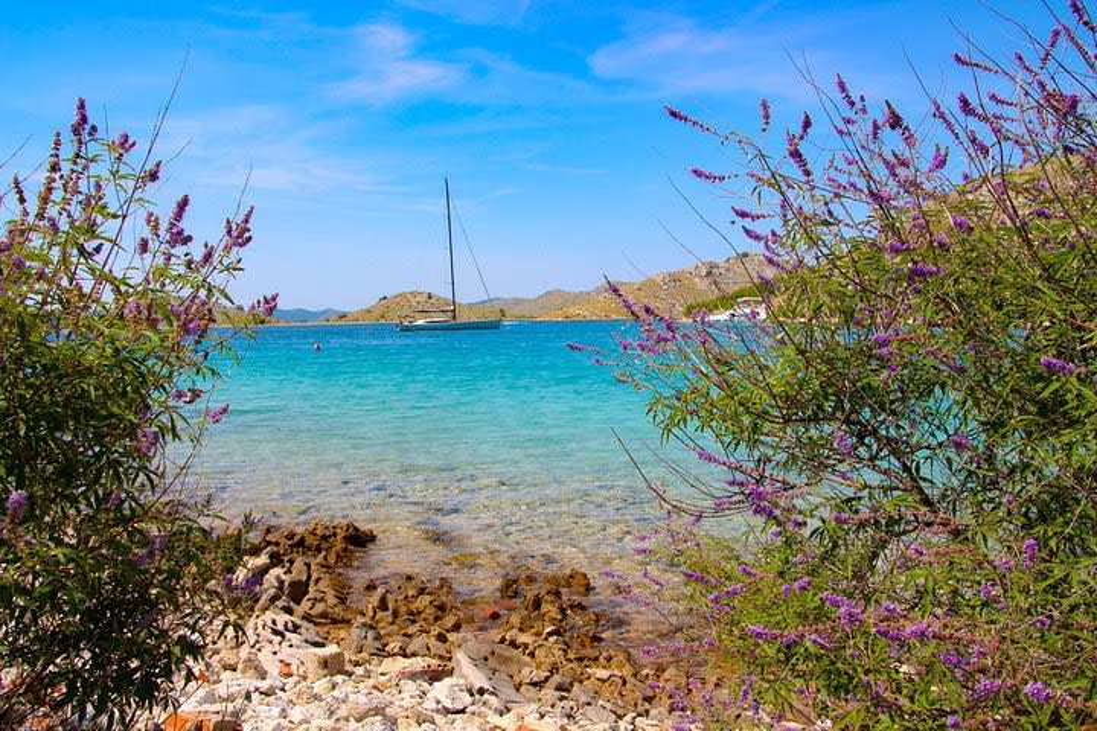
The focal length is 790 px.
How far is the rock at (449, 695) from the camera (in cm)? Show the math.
Endpoints: (425, 698), (473, 698)
True size: about 38.2 cm
Size in the image = 473 - 425 = 48 px
Depth = focal length * true size / size in the image = 790 * 38.2 / 48 = 628.7 cm
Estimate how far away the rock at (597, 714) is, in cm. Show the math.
Endpoints: (582, 712), (615, 715)
True size: about 26.5 cm
Size in the image = sqrt((615 - 582)^2 + (715 - 712)^2) = 33 px
Depth = focal length * true size / size in the image = 790 * 26.5 / 33 = 634.4 cm
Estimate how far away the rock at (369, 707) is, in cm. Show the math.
Endpoints: (346, 710), (386, 706)
True size: about 29.0 cm
Size in the image = sqrt((386 - 346)^2 + (710 - 706)^2) = 40 px
Depth = focal length * true size / size in the image = 790 * 29.0 / 40 = 572.8 cm
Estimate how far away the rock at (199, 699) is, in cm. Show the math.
Endpoints: (183, 701), (218, 701)
True size: about 24.3 cm
Size in the image = 218 - 183 = 35 px
Depth = focal length * true size / size in the image = 790 * 24.3 / 35 = 548.5 cm
